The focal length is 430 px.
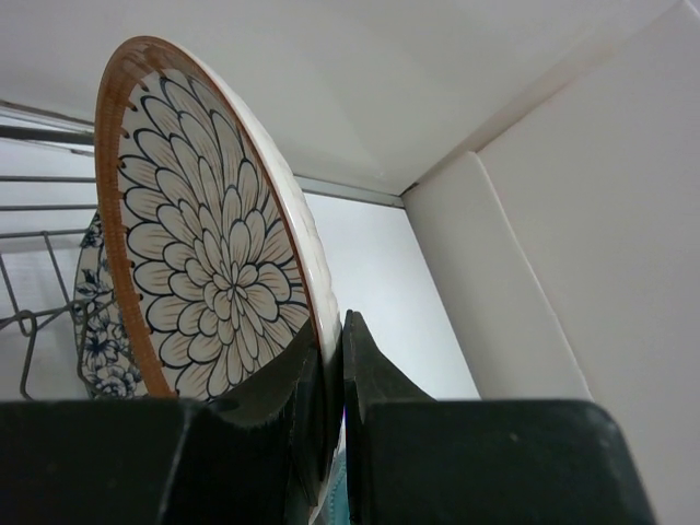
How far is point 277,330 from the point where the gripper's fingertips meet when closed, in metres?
0.04

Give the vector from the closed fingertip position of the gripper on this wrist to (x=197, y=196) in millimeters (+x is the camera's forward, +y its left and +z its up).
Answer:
(43, 64, 50)

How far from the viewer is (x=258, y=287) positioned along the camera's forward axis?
0.590ft

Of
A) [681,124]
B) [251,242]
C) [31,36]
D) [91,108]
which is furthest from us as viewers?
[681,124]

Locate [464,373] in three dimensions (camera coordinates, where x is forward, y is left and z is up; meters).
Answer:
(0.683, -0.177, -0.171)

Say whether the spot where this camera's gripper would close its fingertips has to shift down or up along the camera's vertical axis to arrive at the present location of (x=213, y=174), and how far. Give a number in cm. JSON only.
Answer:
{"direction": "up", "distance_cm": 5.7}

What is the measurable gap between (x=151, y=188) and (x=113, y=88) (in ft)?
0.15

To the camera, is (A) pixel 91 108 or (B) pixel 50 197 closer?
(B) pixel 50 197

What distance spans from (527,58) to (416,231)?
34.4cm

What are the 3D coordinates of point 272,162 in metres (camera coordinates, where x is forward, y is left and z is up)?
(0.116, 0.021, 0.028)

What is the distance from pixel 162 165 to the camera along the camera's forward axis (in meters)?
0.20

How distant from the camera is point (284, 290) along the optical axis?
0.554 feet

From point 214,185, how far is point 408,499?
172 millimetres

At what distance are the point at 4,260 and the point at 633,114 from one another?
2.397ft

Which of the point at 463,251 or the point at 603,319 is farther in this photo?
the point at 463,251

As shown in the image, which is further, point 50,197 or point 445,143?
point 445,143

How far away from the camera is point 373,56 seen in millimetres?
473

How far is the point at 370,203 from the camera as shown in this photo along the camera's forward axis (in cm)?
71.1

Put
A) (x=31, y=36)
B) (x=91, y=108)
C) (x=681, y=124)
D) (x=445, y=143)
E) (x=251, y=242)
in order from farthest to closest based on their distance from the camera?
(x=445, y=143), (x=681, y=124), (x=91, y=108), (x=31, y=36), (x=251, y=242)

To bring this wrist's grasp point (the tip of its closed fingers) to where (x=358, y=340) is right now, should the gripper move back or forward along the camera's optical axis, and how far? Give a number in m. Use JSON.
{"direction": "back", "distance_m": 0.037}

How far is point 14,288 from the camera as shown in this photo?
0.30m

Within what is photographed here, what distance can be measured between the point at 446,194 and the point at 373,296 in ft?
0.96

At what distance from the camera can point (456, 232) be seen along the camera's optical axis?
0.77 meters

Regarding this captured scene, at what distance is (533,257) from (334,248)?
1.079 ft

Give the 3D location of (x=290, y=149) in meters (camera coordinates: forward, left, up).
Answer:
(0.572, 0.082, 0.154)

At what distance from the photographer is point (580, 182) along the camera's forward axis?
640 millimetres

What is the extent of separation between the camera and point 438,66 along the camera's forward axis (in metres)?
0.53
